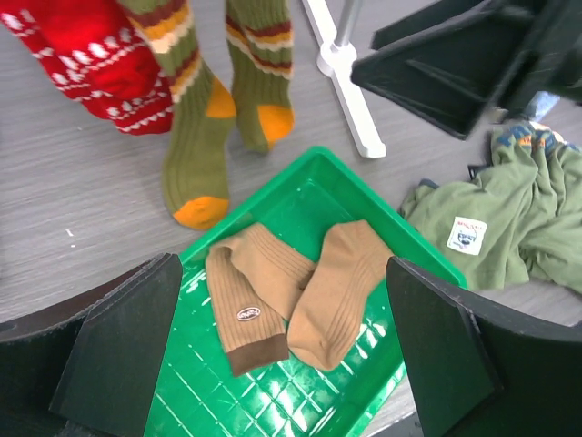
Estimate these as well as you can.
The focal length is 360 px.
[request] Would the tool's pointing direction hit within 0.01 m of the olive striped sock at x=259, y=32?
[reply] No
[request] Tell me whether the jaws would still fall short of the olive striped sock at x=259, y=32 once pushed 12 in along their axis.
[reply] No
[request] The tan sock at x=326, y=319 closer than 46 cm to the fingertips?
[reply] Yes
